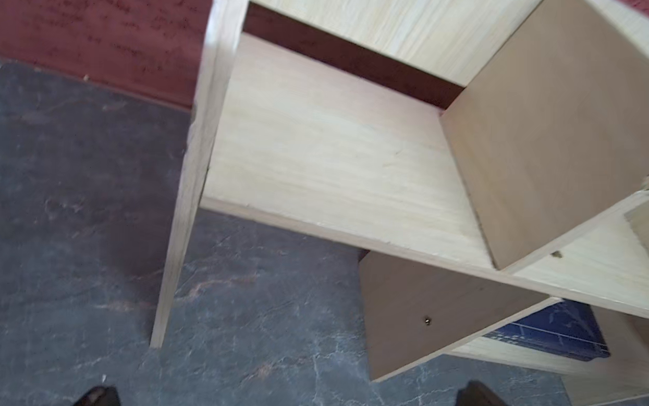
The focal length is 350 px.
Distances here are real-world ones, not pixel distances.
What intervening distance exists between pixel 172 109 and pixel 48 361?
35.6cm

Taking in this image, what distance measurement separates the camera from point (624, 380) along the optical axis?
431 millimetres

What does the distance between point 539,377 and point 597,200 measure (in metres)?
0.457

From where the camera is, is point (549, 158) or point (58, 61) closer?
point (549, 158)

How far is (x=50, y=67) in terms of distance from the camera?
49.1cm

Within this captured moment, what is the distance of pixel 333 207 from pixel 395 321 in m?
0.253

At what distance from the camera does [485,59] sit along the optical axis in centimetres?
27.0

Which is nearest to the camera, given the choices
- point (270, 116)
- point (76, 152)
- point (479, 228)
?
point (270, 116)

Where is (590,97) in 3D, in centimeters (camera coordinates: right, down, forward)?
(14.5, -5.5, 21.1)

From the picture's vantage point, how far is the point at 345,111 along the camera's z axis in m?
0.259

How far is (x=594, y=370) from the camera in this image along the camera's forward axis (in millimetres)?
418

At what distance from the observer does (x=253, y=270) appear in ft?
1.424

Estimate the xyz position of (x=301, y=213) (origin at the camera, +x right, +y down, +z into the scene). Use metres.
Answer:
(-0.014, 0.005, 0.187)

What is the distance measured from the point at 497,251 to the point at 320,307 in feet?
0.853

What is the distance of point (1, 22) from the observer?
436 mm

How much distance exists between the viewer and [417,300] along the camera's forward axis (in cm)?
38.1

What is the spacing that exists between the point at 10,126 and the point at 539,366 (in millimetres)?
652

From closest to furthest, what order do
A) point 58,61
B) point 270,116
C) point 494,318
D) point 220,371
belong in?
point 270,116
point 494,318
point 220,371
point 58,61

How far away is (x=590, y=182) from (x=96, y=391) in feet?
0.766

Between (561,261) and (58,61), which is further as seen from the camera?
(58,61)

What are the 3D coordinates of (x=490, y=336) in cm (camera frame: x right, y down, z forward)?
(15.9, 12.1, 36.2)

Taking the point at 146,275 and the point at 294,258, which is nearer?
the point at 146,275

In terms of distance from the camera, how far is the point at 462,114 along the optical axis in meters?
0.289
